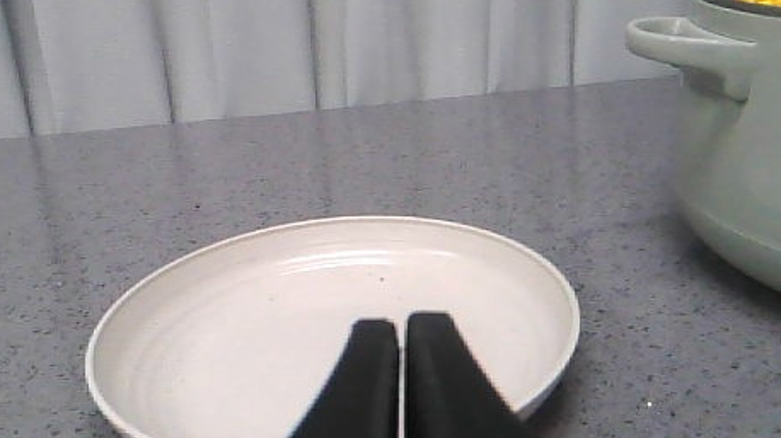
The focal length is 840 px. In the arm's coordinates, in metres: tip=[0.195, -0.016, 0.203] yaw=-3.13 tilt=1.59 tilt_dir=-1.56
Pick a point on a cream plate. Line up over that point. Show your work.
Cream plate: at (210, 358)
Where the gripper would land: below the image
Offset right in the image ≈ -0.085 m
Offset up in the image ≈ 0.205 m
Image right, in the arm's axes = (cos(yaw), sin(yaw)) = (cos(-3.13), sin(-3.13)) = (-1.000, -0.012)
Image up, in the arm's axes = (-sin(yaw), cos(yaw)) = (0.012, -1.000)
Move = offset right × image right + offset up × image up = -0.085 × (-1.000, -0.012) + 0.205 × (0.012, -1.000) = (0.087, -0.204) m
New position = tip + move = (0.195, -0.016) + (0.087, -0.204) = (0.282, -0.220) m
Length of the move = √(0.087² + (-0.204)²) = 0.222 m
Already lined up (within 0.02 m)? 0.222 ≥ 0.02, so no
